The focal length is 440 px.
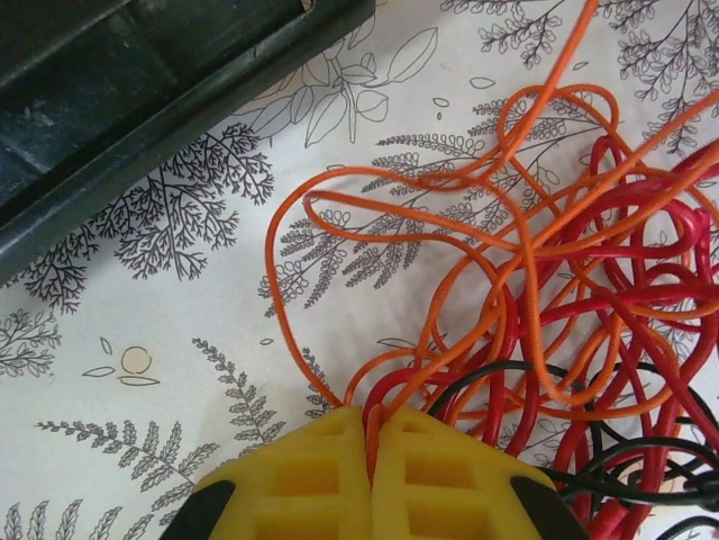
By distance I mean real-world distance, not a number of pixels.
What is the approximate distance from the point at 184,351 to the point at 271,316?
2.4cm

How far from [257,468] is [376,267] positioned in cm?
6.1

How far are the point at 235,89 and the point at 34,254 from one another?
5.2 centimetres

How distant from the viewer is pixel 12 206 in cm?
8.1

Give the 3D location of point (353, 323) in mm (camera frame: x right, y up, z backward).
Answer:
(-3, -14, -115)

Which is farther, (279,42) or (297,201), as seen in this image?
(297,201)

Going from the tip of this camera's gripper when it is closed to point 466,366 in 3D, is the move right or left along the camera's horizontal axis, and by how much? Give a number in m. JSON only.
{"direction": "right", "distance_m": 0.022}

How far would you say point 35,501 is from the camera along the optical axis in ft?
0.352

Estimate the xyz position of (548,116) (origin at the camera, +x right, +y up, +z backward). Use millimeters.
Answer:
(52, 43, -122)

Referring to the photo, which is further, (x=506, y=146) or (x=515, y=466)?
(x=506, y=146)

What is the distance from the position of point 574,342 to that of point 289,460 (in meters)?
0.083

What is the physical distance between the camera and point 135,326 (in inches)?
4.41

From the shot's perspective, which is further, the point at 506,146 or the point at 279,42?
the point at 506,146

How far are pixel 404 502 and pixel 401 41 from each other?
115mm

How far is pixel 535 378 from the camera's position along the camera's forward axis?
0.326ft

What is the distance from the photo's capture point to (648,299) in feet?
0.297

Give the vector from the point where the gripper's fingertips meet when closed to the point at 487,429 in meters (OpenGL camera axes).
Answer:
(0.026, -0.001, -0.005)

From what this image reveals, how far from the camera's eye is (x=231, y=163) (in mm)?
117

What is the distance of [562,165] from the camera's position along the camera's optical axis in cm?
12.1

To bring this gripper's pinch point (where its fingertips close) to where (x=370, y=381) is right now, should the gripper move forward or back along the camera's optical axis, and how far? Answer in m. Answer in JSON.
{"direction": "forward", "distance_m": 0.020}

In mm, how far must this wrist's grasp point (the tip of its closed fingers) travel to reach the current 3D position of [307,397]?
25

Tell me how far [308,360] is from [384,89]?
0.076 metres

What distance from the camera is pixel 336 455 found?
72 mm

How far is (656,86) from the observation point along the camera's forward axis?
124mm

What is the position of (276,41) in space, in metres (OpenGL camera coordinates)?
(-0.017, 0.045, -0.085)
